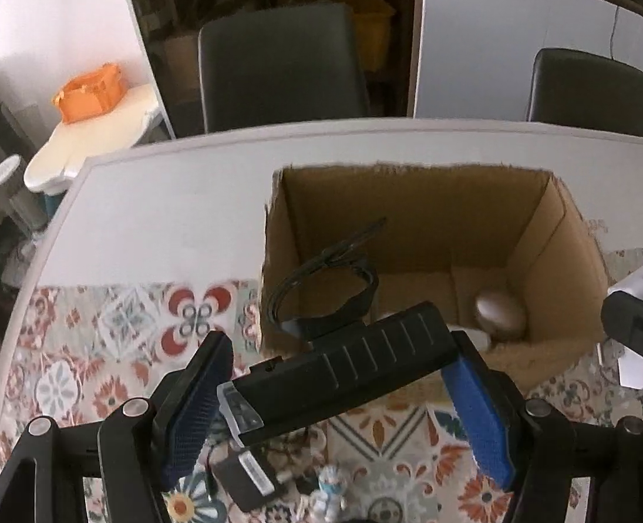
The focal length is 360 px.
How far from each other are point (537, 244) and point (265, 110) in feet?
2.367

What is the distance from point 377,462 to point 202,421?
24.9cm

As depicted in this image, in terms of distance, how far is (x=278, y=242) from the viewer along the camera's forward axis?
0.842ft

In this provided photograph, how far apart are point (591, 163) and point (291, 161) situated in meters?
0.516

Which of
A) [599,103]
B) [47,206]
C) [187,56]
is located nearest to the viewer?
[599,103]

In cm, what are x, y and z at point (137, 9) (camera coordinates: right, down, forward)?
(-57.4, -75.3, 79.4)

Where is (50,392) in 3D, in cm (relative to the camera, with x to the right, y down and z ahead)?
(-32.8, 16.3, 32.5)

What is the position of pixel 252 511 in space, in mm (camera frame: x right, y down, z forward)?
(-62, 221, 259)

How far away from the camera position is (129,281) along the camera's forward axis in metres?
0.413

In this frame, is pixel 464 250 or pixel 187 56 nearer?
pixel 464 250

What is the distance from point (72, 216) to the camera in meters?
0.495

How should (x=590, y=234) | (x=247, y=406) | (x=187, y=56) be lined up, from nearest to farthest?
(x=247, y=406)
(x=590, y=234)
(x=187, y=56)

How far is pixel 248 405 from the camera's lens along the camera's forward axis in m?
0.096

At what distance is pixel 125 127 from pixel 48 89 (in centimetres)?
74.9

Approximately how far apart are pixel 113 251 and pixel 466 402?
19.14 inches

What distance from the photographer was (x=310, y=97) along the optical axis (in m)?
0.811

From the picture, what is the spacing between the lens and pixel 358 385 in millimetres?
97

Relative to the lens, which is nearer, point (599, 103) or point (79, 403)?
point (79, 403)

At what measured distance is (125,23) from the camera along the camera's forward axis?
108.3 centimetres

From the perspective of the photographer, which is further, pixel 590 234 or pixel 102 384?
pixel 102 384

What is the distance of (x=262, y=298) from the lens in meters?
0.208

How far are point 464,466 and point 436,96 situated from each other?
1.012m

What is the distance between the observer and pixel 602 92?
510mm
